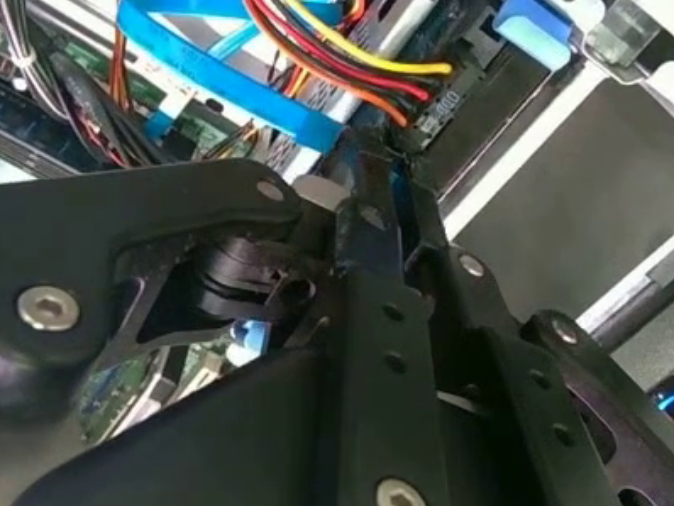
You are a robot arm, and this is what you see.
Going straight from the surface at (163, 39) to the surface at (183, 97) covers 3 inches.
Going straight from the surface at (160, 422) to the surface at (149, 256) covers 1 inch.
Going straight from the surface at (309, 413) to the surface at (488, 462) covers 1 inch.
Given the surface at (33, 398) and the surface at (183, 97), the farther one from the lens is the surface at (183, 97).
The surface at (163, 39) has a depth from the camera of 7 inches.
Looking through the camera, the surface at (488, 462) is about 3 inches away.
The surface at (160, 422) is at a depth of 3 inches.
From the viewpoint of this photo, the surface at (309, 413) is 3 inches away.
